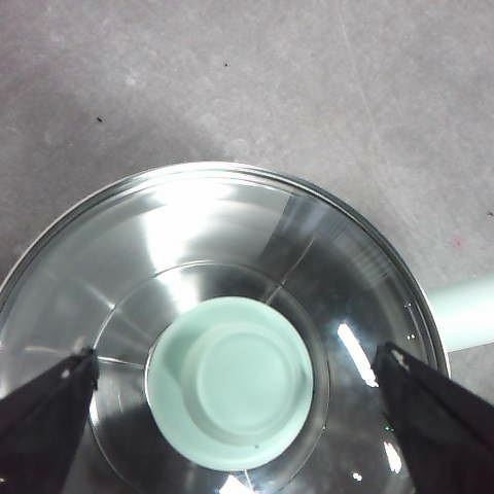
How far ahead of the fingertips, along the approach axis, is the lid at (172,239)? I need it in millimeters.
roughly 67 millimeters
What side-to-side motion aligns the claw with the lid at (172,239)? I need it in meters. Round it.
0.03 meters to the left
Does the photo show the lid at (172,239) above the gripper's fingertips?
yes
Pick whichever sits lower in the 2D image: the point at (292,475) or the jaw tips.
the point at (292,475)
